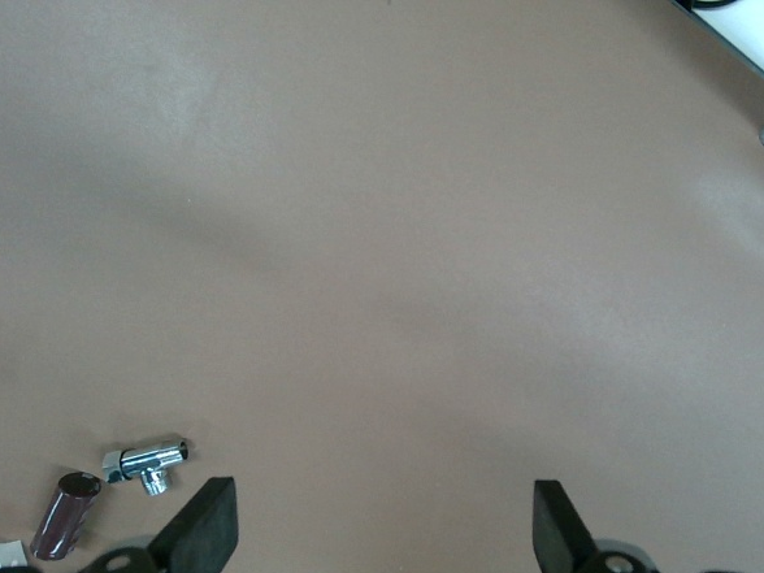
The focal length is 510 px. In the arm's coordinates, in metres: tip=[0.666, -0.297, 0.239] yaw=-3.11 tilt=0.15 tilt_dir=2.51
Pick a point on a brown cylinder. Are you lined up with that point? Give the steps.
Brown cylinder: pixel (78, 487)
Where the gripper would land: (367, 342)
Gap right in the picture ≈ -0.226 m
Gap up in the picture ≈ -0.104 m
Picture right, in the arm's axes = (cos(yaw), sin(yaw)) = (cos(-3.11), sin(-3.11)) = (-1.000, -0.032)
Picture up, in the arm's axes = (-sin(yaw), cos(yaw)) = (0.032, -1.000)
Move = gap right · picture right + gap up · picture up = -0.226 · (-1.000, -0.032) + (-0.104) · (0.032, -1.000) = (0.223, 0.111) m
New position = tip + move = (0.666, -0.297) + (0.223, 0.111) = (0.889, -0.186) m
Length of the move = √(0.223² + 0.111²) = 0.249 m
Lined up (within 0.02 m)? 0.249 ≥ 0.02, so no
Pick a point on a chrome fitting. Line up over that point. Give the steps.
Chrome fitting: pixel (147, 464)
Where the gripper would land: (367, 342)
Gap right in the picture ≈ -0.172 m
Gap up in the picture ≈ -0.087 m
Picture right, in the arm's axes = (cos(yaw), sin(yaw)) = (cos(-3.11), sin(-3.11)) = (-1.000, -0.032)
Picture up, in the arm's axes = (-sin(yaw), cos(yaw)) = (0.032, -1.000)
Move = gap right · picture right + gap up · picture up = -0.172 · (-1.000, -0.032) + (-0.087) · (0.032, -1.000) = (0.169, 0.093) m
New position = tip + move = (0.666, -0.297) + (0.169, 0.093) = (0.835, -0.204) m
Length of the move = √(0.169² + 0.093²) = 0.193 m
Already lined up (within 0.02 m)? 0.193 ≥ 0.02, so no
